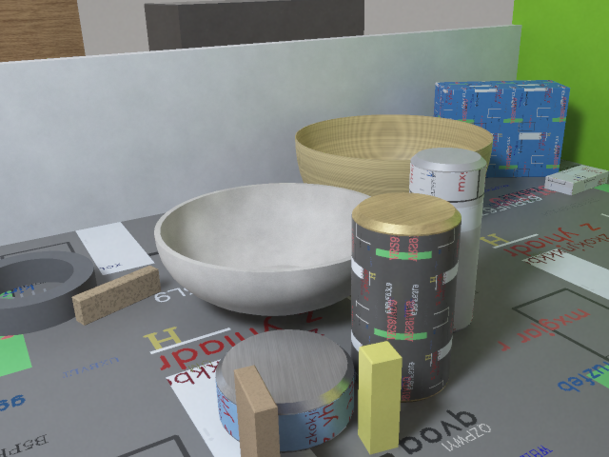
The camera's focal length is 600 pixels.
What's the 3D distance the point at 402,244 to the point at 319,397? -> About 98 mm.
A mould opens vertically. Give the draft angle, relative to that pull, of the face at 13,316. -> About 0 deg.
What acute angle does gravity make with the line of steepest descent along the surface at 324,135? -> About 5 deg.
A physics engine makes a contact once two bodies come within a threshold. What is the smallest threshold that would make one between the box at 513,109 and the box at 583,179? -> About 18 mm.
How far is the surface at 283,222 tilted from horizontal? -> About 51 deg.
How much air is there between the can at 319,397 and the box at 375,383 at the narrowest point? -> About 7 mm.
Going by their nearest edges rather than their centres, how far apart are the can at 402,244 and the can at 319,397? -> About 8 mm.
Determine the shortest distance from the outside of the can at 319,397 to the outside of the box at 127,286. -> About 152 mm.
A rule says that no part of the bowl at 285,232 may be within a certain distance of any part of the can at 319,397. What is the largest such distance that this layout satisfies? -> About 24 mm.
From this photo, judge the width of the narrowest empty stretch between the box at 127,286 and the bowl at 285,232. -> About 21 mm.
